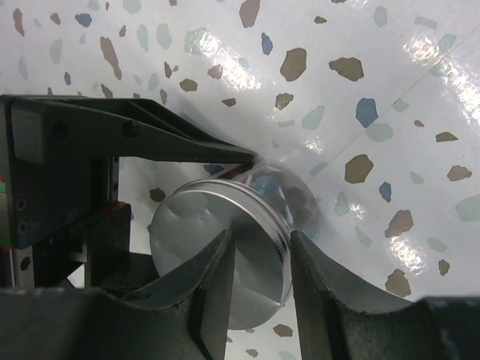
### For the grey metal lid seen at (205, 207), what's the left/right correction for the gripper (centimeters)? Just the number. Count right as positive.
-2.7

